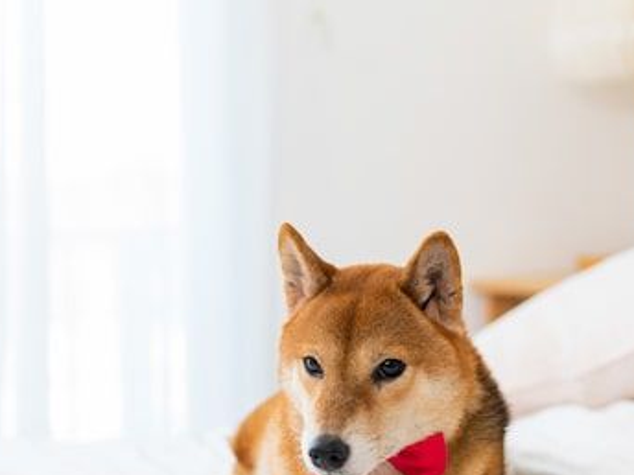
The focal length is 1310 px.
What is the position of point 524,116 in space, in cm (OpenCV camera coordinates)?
(60, -35, 395)

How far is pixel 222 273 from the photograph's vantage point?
3.48m

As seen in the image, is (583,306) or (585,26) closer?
(583,306)

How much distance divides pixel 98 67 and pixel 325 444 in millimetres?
2190

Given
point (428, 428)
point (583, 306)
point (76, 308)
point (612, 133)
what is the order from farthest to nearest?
point (612, 133) > point (76, 308) > point (583, 306) > point (428, 428)

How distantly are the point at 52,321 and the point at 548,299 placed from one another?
55.8 inches

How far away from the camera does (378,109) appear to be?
12.3 ft

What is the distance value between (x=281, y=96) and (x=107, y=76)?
492 millimetres

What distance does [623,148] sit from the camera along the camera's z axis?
4.12m

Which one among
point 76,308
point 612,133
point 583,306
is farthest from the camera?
point 612,133

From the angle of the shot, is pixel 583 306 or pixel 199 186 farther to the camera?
pixel 199 186

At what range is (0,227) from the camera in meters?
3.21

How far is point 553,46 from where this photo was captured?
3.77m

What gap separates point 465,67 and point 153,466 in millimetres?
2140

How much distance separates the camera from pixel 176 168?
3496 millimetres

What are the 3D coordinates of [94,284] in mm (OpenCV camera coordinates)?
(-587, 123, 3426)

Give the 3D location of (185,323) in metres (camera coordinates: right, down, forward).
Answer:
(-0.35, 0.23, 3.49)

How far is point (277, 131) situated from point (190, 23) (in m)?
0.37

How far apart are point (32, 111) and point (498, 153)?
1414mm

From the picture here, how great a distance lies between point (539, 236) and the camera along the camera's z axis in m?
3.99

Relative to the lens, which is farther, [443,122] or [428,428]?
[443,122]

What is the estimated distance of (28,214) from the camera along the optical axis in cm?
324

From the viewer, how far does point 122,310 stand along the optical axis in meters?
3.45
